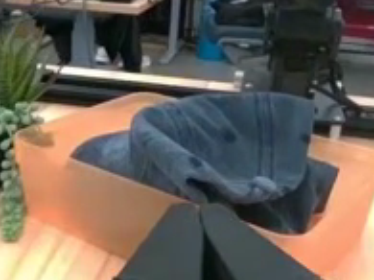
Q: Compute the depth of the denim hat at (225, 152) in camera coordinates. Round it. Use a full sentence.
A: In camera coordinates, the denim hat at (225, 152) has a depth of 48 centimeters.
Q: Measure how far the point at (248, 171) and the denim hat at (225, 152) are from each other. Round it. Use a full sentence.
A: The point at (248, 171) and the denim hat at (225, 152) are 2 centimeters apart.
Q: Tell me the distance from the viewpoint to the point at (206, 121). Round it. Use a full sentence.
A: The point at (206, 121) appears at a camera distance of 49 centimeters.
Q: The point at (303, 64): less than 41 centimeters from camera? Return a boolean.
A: false
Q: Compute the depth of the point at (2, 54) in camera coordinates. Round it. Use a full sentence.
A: From the viewpoint of this photo, the point at (2, 54) is 54 centimeters away.
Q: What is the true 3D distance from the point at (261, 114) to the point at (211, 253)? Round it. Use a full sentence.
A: The 3D distance between the point at (261, 114) and the point at (211, 253) comes to 44 centimeters.
